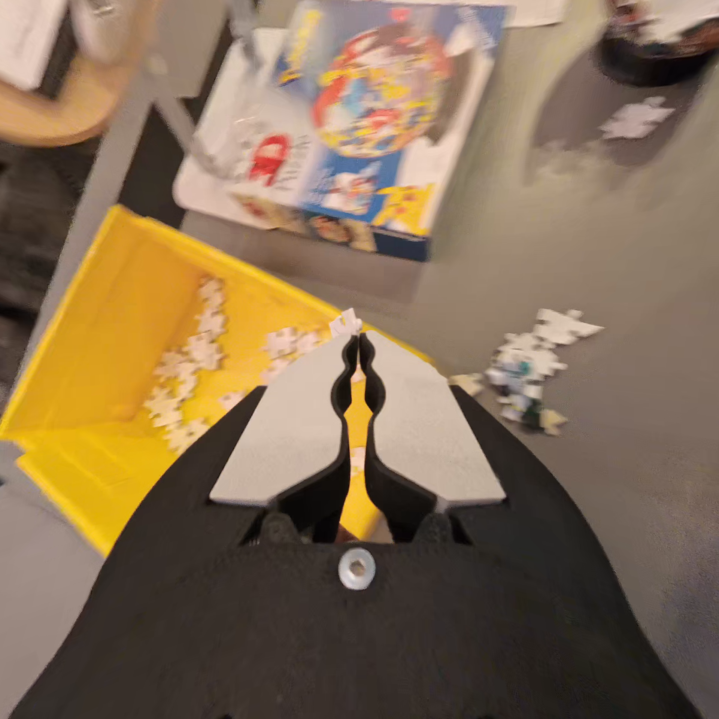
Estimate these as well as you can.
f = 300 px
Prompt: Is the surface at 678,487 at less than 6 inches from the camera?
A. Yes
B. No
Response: B. No

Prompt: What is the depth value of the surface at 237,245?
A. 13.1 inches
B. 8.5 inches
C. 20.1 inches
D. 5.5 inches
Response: A. 13.1 inches

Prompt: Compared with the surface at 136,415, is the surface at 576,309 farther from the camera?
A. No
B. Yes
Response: A. No

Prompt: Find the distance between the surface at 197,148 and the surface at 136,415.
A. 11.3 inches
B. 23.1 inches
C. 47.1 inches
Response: A. 11.3 inches

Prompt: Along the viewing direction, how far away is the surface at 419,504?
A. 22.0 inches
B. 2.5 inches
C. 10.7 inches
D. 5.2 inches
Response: B. 2.5 inches

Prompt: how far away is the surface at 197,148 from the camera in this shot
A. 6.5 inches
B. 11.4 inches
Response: B. 11.4 inches

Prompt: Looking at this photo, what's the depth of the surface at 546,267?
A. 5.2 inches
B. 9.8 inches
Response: B. 9.8 inches

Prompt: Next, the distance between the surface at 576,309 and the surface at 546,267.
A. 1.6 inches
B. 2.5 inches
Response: A. 1.6 inches

